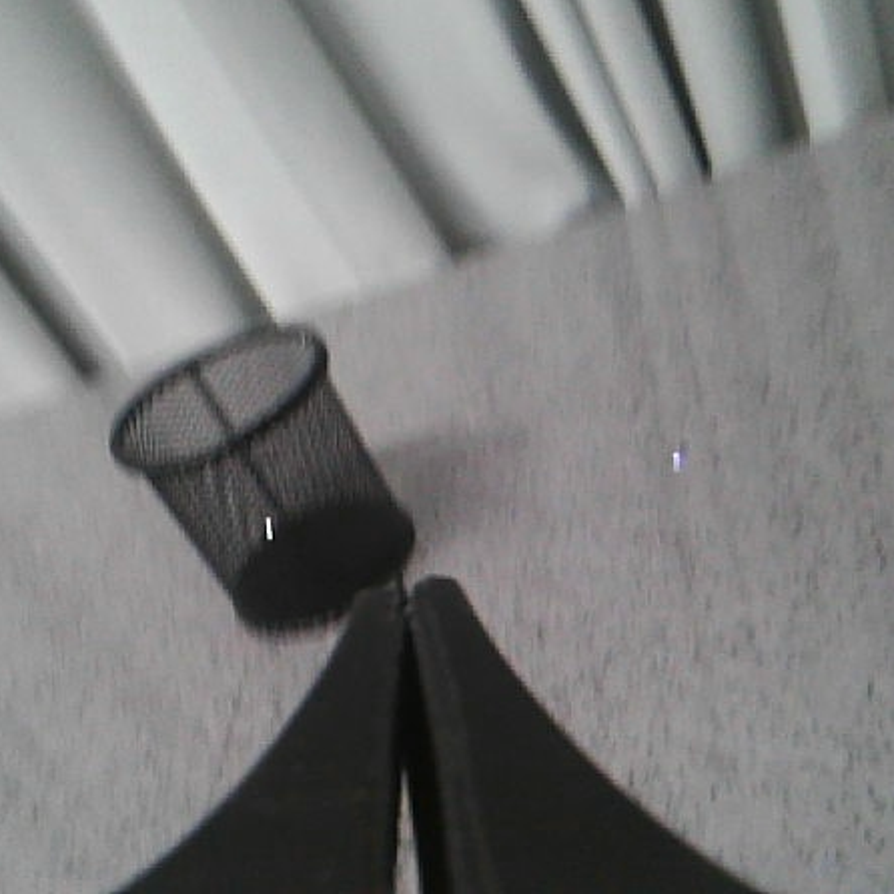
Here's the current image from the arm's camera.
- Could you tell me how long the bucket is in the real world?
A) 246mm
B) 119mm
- B)
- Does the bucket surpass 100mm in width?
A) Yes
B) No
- B)
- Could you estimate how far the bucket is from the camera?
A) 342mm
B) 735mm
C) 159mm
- A)
